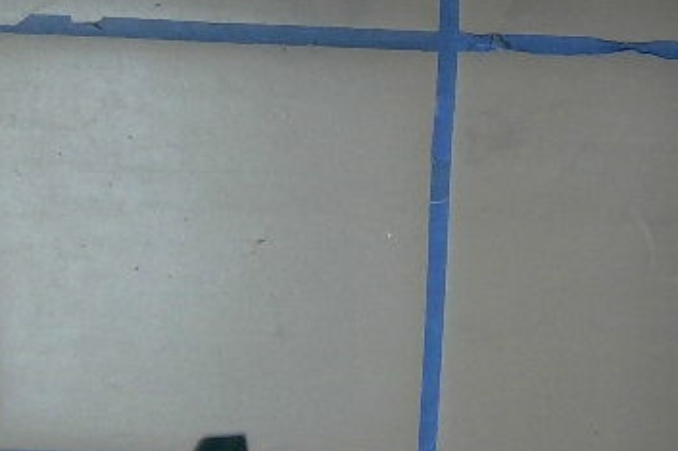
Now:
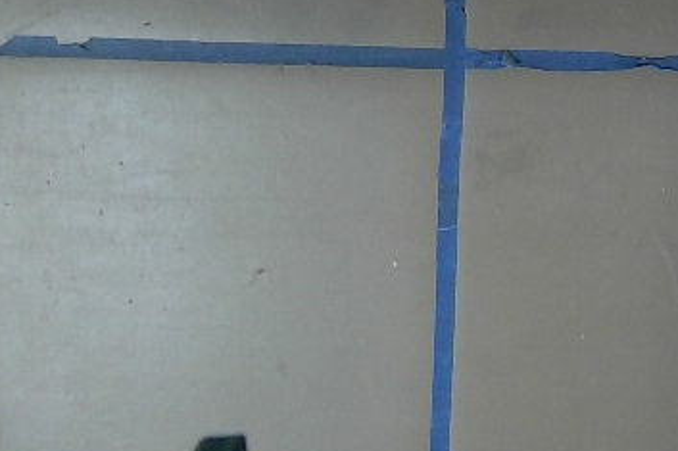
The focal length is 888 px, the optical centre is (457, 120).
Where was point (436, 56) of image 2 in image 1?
[431, 39]
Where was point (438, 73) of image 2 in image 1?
[433, 55]
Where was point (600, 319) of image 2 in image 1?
[582, 290]
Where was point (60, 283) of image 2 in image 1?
[70, 250]
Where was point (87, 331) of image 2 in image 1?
[95, 297]
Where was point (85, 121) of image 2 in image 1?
[96, 96]
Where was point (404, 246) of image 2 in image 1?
[398, 218]
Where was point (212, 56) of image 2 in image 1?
[218, 36]
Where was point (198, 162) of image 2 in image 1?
[204, 136]
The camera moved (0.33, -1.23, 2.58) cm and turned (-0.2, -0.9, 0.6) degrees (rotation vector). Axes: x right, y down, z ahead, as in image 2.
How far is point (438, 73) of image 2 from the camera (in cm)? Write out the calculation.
In image 1: (433, 55)
Lens distortion: small
With the camera's turn undone = (433, 55) rotated by (0.2, 0.9, -0.6) degrees = (446, 52)
Parallax in y = 52 − 73 = -21 px
Pixels from centre = 52 − 120 = -68 px
Depth = (focal length × move down − pixels from centre × move ahead) ÷ parallax = (888 × (-1.23) − (-68) × 2.58) ÷ (-21) = (-1092.24 − (-175.44)) ÷ (-21) = -916.8 ÷ (-21) = 43.7 cm
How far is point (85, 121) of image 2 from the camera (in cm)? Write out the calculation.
In image 1: (96, 96)
Lens distortion: small
With the camera's turn undone = (96, 96) rotated by (0.2, 0.9, -0.6) degrees = (112, 97)
Parallax in x = 112 − 85 = 27 px
Pixels from centre = 112 − 457 = -345 px
Depth = (focal length × move right − pixels from centre × move ahead) ÷ parallax = (888 × 0.33 − (-345) × 2.58) ÷ 27 = (293.04 − (-890.1)) ÷ 27 = 1183.14 ÷ 27 = 43.8 cm
